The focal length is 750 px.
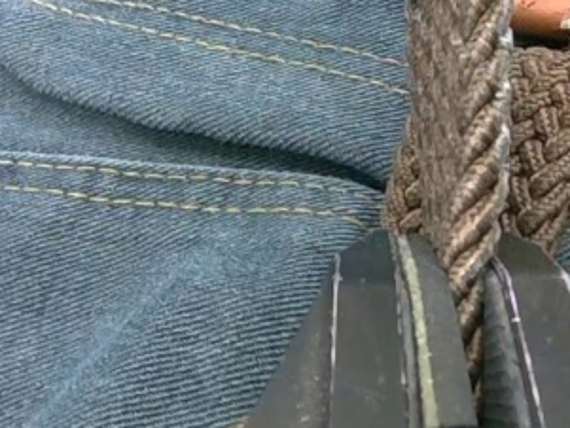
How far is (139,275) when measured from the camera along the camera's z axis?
12.5 cm

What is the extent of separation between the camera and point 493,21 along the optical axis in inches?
3.01

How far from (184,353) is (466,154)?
57mm

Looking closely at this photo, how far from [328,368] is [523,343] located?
17 millimetres

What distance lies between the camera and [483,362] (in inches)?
2.78

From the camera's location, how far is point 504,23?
0.077m

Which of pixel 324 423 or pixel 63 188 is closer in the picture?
pixel 324 423

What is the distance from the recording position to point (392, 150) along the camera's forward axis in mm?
123

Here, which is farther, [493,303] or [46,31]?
[46,31]

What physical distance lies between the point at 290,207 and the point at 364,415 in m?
0.066

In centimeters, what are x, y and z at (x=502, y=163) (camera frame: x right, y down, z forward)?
(2.3, -0.5, 7.5)

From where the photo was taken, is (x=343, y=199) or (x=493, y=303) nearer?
(x=493, y=303)

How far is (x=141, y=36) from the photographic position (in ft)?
0.499

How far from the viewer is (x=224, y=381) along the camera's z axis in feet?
0.353

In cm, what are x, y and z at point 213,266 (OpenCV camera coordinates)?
(-1.1, 0.8, 12.1)

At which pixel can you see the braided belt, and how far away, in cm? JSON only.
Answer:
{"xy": [466, 124], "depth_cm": 7.6}

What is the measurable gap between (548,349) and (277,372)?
0.080ft

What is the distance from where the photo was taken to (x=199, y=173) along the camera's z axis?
0.433 feet
